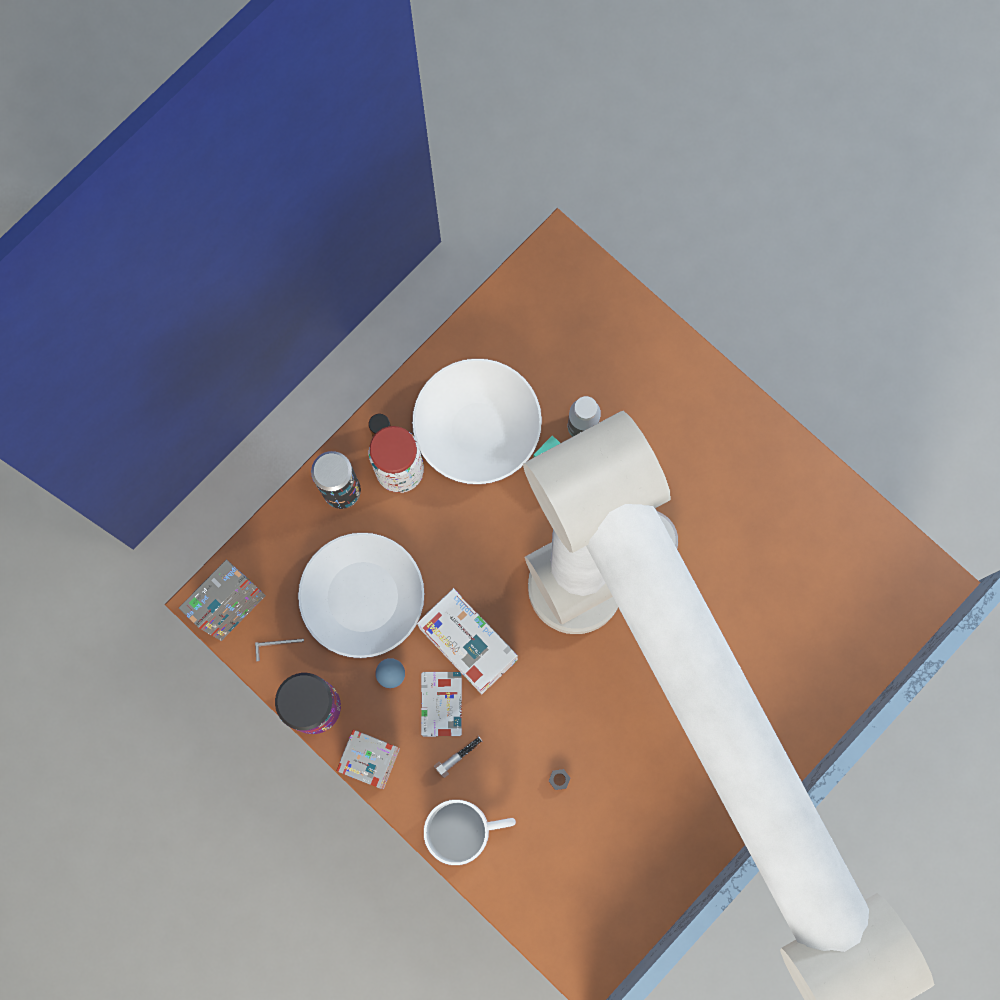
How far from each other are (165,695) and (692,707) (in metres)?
1.568

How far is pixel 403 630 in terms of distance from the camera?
7.031 ft

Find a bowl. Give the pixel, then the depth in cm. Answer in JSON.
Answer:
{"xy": [477, 421], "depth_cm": 221.4}

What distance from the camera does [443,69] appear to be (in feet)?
10.041

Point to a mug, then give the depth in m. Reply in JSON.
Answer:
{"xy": [458, 831], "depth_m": 2.107}

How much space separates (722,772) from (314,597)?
2.710ft

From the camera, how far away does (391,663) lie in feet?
6.951

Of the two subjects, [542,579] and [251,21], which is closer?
[251,21]

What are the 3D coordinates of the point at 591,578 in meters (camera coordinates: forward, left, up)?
(1.854, -0.107, -0.092)

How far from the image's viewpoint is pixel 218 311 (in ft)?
7.772

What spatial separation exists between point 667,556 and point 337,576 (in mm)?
787

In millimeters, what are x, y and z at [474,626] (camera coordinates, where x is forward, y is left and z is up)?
(2089, 34, -166)

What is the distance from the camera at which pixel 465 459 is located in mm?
2202

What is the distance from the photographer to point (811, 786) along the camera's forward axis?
201.0cm

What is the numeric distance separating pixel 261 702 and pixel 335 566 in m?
0.739

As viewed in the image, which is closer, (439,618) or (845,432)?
(439,618)

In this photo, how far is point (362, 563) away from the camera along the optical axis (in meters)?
2.177

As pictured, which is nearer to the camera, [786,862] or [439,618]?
[786,862]

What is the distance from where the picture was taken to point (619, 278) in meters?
2.256
